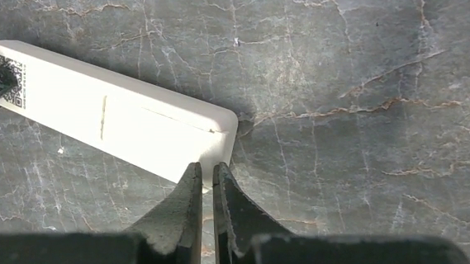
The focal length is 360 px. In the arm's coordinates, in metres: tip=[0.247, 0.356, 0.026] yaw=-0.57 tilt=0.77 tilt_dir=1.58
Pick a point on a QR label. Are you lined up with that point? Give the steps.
QR label: pixel (16, 96)
Where the gripper would land if lowered vertically: (229, 155)
Offset right in the picture ≈ -0.116 m
Offset up in the picture ≈ 0.023 m
Picture right, in the arm's axes = (cos(yaw), sin(yaw)) = (cos(-0.57), sin(-0.57)) = (0.842, -0.540)
Picture up, in the arm's axes = (-sin(yaw), cos(yaw)) = (0.540, 0.842)
Move = offset right · picture right + offset up · picture up = -0.116 · (0.842, -0.540) + 0.023 · (0.540, 0.842) = (-0.085, 0.082) m
Goal = tip + move = (0.247, 0.356) + (-0.085, 0.082) = (0.162, 0.438) m
Distance to move = √((-0.085)² + 0.082²) = 0.118 m
Lined up (within 0.02 m)? 0.118 ≥ 0.02, so no
